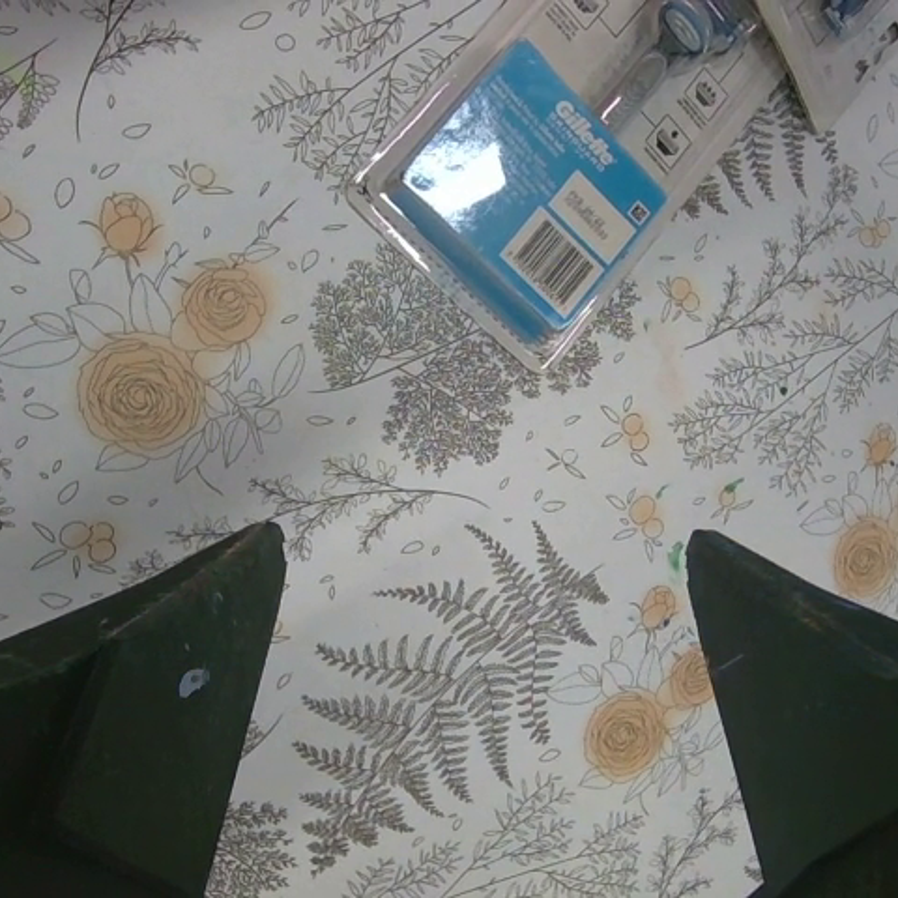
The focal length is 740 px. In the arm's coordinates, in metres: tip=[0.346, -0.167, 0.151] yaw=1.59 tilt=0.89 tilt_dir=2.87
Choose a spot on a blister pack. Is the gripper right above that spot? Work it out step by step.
Blister pack: pixel (573, 126)
Going straight down, the gripper lands at: (367, 491)
Gap right in the picture: about 0.069 m
Gap up in the picture: about 0.133 m
Picture right, in the arm's axes = (cos(yaw), sin(yaw)) = (cos(1.59), sin(1.59)) = (-0.019, 1.000)
Picture up, in the arm's axes = (-sin(yaw), cos(yaw)) = (-1.000, -0.019)
Move = gap right * picture right + gap up * picture up = 0.069 * (-0.019, 1.000) + 0.133 * (-1.000, -0.019) = (-0.134, 0.066) m
Goal = tip + move = (0.346, -0.167) + (-0.134, 0.066) = (0.212, -0.101) m
Distance to move = sqrt((-0.134)^2 + 0.066^2) = 0.149 m
Lined up (within 0.02 m)? 0.149 >= 0.02, so no
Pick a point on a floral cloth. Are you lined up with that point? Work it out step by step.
Floral cloth: pixel (171, 350)
Going straight down, the gripper lands at: (367, 491)
Gap right in the picture: about -0.068 m
Gap up in the picture: about 0.049 m
Picture right, in the arm's axes = (cos(yaw), sin(yaw)) = (cos(1.59), sin(1.59)) = (-0.019, 1.000)
Picture up, in the arm's axes = (-sin(yaw), cos(yaw)) = (-1.000, -0.019)
Move = gap right * picture right + gap up * picture up = -0.068 * (-0.019, 1.000) + 0.049 * (-1.000, -0.019) = (-0.048, -0.069) m
Goal = tip + move = (0.346, -0.167) + (-0.048, -0.069) = (0.298, -0.236) m
Distance to move = sqrt((-0.048)^2 + (-0.069)^2) = 0.084 m
Lined up (within 0.02 m)? 0.084 >= 0.02, so no
